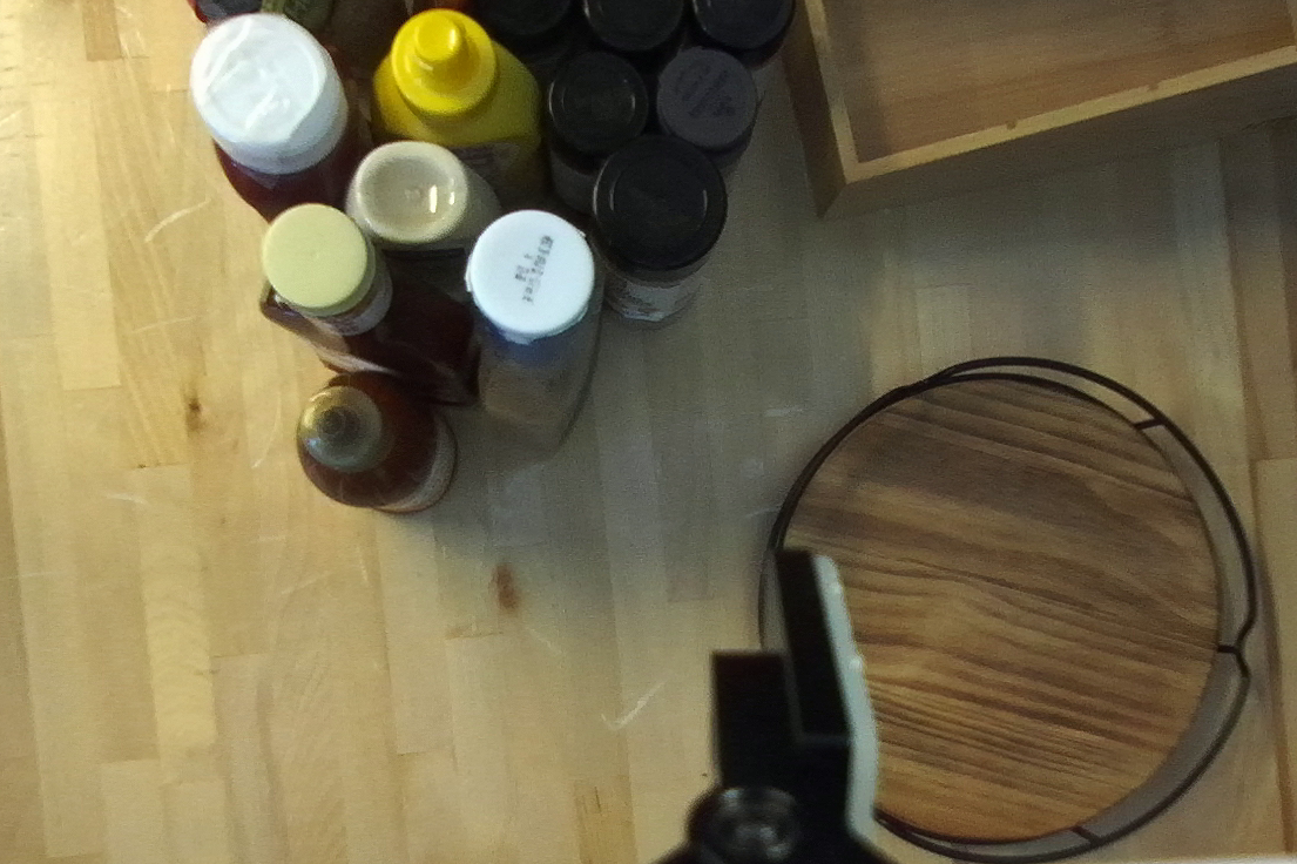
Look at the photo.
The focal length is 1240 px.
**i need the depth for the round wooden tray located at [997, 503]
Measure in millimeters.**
~608 mm

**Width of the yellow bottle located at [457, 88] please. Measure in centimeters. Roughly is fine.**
~4 cm

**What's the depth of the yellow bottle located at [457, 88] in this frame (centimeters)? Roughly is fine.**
~48 cm

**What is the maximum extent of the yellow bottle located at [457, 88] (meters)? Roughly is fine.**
~0.07 m

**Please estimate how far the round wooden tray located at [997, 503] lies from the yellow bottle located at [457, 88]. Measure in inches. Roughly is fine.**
~12 in

